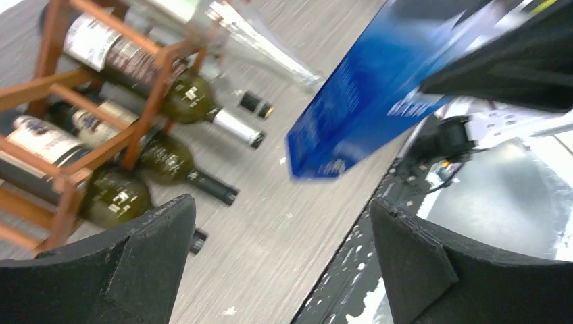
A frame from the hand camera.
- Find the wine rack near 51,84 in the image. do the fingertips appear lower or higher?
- lower
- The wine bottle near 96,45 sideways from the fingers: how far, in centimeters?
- 21.4 centimeters to the left
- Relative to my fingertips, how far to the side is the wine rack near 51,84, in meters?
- 0.263 meters to the left
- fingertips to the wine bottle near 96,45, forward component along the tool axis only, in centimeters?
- 23.3 centimeters
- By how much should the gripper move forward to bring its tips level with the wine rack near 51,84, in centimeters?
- 19.6 centimeters
